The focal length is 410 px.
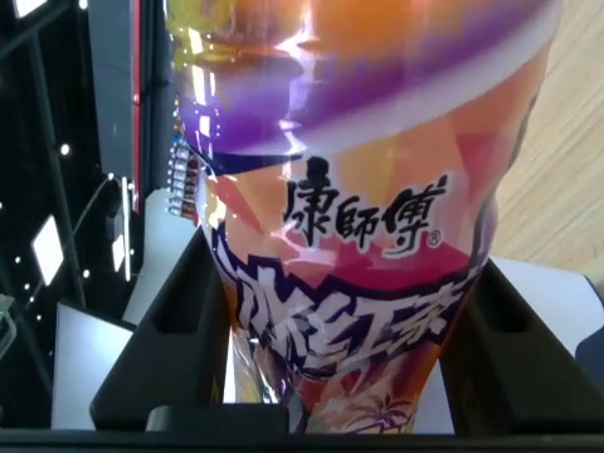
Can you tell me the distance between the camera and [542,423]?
6.5 cm

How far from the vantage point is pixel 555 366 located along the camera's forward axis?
0.239ft

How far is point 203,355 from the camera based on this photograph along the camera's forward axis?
7.4cm

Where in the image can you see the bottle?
[356, 188]

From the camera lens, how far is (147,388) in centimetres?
6.8
